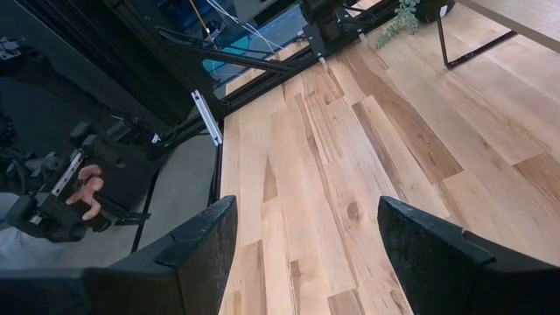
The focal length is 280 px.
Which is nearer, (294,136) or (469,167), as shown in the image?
(469,167)

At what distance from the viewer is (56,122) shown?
1.921m

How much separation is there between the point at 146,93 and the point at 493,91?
108.50 inches

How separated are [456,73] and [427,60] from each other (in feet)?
0.224

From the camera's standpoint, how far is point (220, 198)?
586 millimetres

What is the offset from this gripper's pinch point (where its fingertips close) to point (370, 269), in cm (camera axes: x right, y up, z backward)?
(9.4, -12.0, -23.9)

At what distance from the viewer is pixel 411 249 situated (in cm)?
8.2

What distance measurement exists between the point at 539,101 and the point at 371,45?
0.354 m

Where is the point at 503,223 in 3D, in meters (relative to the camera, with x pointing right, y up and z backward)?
(0.237, -0.072, -0.305)

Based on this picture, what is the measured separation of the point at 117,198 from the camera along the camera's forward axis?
2310 mm

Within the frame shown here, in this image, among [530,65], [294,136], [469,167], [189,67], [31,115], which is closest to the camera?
[469,167]

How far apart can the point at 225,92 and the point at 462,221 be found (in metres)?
0.734

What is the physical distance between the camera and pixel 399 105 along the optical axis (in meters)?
0.487

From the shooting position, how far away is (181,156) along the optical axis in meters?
2.600

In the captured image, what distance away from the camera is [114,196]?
228.5 cm

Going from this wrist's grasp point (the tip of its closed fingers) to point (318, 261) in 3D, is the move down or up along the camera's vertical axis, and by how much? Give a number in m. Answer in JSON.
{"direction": "down", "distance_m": 0.124}

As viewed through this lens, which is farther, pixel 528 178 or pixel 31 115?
pixel 31 115

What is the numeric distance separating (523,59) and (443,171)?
0.728 feet

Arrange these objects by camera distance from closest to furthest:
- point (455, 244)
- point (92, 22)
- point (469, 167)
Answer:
point (455, 244) < point (469, 167) < point (92, 22)

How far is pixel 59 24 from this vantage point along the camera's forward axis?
2080 mm

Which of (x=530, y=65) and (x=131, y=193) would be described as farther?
(x=131, y=193)

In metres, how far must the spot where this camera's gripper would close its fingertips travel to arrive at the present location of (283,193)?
0.394

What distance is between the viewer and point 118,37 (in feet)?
7.880

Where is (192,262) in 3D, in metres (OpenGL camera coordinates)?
(-0.022, -0.024, -0.066)

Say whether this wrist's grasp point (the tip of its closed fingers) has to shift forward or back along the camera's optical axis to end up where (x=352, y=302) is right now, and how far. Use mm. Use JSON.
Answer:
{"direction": "forward", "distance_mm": 226}

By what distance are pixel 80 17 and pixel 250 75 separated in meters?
2.163

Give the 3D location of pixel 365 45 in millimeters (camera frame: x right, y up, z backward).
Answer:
(185, 260, -655)
